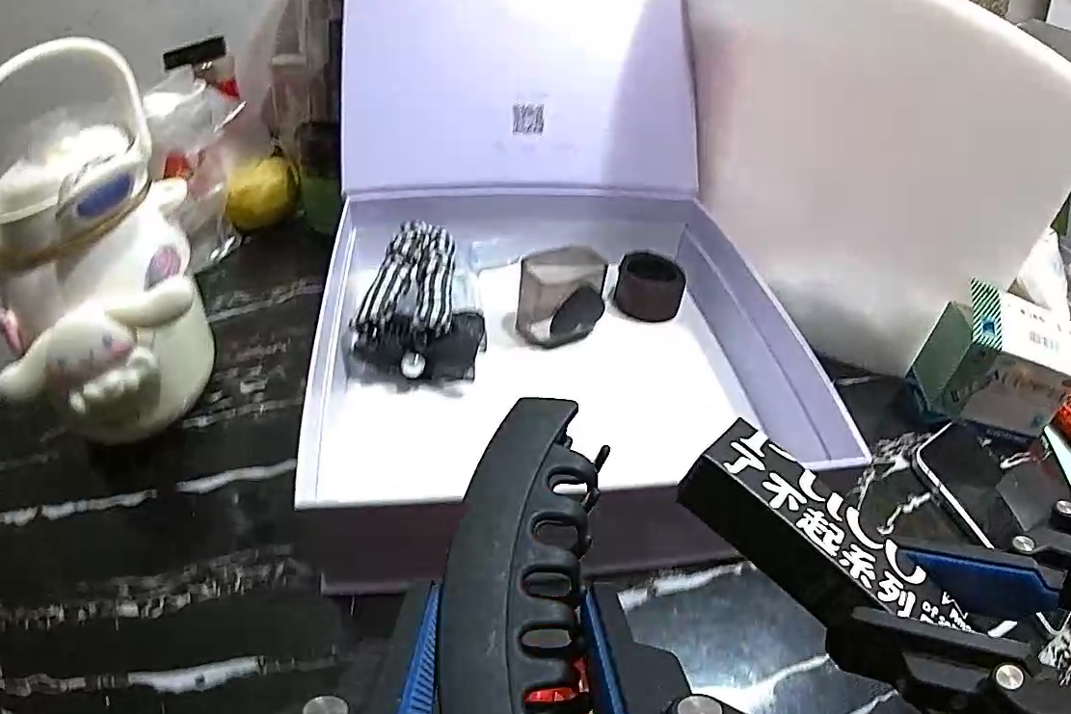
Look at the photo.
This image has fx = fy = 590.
Would cropping away the left half of the photo leave the white cartoon-dog kettle at column 94, row 257 in it? no
If the photo were rotated 180 degrees, which side would the white cartoon-dog kettle at column 94, row 257 end up on, left or right? right
